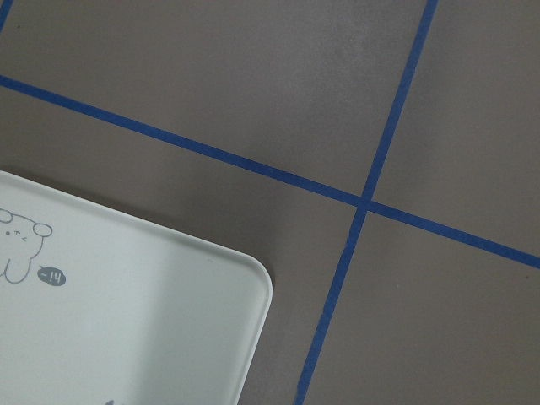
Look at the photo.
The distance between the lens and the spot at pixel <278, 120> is 37.7 centimeters.
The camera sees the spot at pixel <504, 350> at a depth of 35.7 centimeters.
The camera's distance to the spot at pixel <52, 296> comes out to 37.0 centimeters.
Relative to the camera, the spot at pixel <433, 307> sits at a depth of 36.2 centimeters.
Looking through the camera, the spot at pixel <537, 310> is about 35.9 centimeters away.
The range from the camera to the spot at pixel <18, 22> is 39.0 centimeters.
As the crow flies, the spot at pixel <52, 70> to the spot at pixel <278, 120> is 23.0 centimeters.
